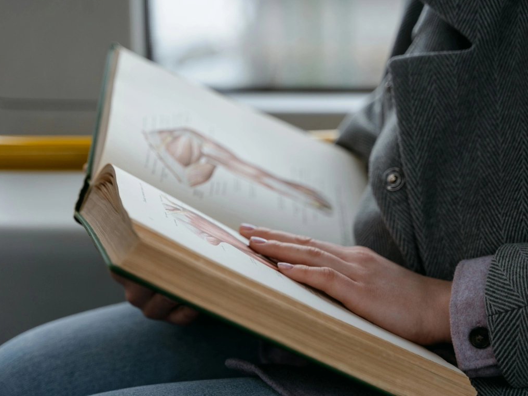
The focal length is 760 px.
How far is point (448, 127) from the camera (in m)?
0.632
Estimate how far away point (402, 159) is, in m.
0.633
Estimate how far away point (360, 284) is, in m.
0.557
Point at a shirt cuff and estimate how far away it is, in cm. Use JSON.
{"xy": [472, 319], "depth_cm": 54.8}
